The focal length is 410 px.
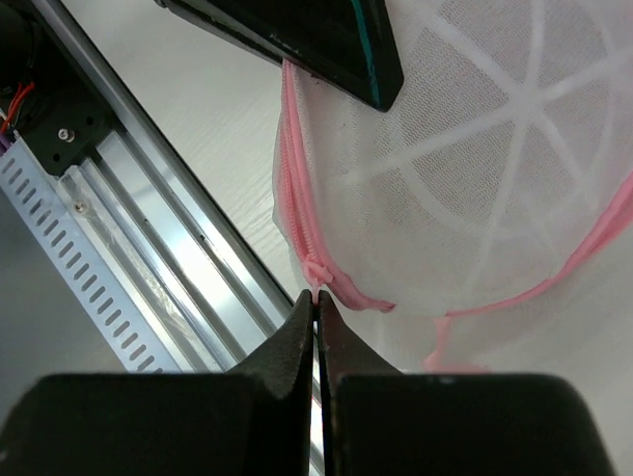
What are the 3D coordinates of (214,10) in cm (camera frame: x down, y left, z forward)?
(-6.2, 2.8, 11.0)

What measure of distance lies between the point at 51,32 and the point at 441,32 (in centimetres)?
31.1

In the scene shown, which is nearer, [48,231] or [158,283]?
[158,283]

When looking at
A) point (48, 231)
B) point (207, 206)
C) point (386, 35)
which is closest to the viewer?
point (386, 35)

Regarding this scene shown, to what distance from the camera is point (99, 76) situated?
305 millimetres

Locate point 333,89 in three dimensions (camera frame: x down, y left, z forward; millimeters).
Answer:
(-45, -5, 125)

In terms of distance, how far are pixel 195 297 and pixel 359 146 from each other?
0.675 ft

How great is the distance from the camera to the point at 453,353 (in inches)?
9.76

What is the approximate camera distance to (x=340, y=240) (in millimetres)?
131

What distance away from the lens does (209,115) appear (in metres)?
0.284

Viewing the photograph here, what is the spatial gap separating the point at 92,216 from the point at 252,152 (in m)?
0.136

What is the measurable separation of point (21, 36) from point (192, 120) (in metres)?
0.137

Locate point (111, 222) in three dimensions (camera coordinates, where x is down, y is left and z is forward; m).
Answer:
(-0.011, 0.153, 0.302)

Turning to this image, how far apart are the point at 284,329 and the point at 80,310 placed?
27.3cm

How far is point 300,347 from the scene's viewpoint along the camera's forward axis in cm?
9.3

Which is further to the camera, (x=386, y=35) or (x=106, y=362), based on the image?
(x=106, y=362)

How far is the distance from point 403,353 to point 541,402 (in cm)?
23.4

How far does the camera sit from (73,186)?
0.309m

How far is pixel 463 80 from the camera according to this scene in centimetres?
12.6

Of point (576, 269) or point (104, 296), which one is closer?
point (576, 269)

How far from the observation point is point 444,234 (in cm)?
13.8

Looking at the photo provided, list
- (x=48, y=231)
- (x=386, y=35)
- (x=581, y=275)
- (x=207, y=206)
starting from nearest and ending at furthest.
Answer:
(x=386, y=35) → (x=581, y=275) → (x=207, y=206) → (x=48, y=231)

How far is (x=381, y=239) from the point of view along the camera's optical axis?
0.135 meters
